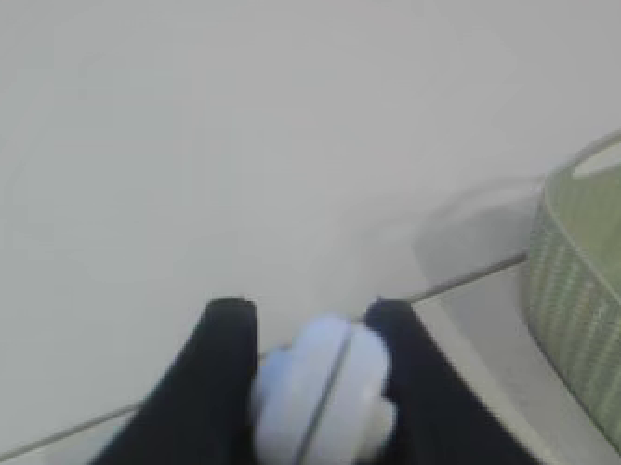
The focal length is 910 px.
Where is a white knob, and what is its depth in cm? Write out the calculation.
Position in the image: (322, 417)
Opposite edges: (256, 459), (387, 354)
Size in pixels = sqrt((387 - 256)^2 + (459 - 354)^2) = 168 px
Actual size ≈ 1.7 cm
Distance = focal length * actual size / size in pixels = 910 * 1.7 / 168 = 9.2 cm
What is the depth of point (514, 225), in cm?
56.8
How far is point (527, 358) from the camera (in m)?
0.495
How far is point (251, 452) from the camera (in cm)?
9.8
